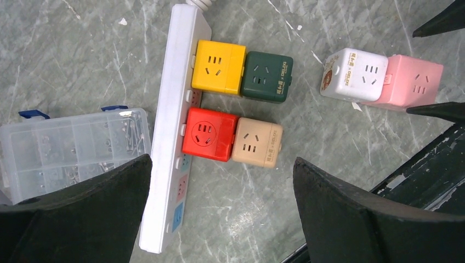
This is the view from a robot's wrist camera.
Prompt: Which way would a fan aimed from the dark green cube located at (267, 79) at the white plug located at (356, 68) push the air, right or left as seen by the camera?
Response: Right

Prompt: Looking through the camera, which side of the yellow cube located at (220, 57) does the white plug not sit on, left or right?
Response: Left

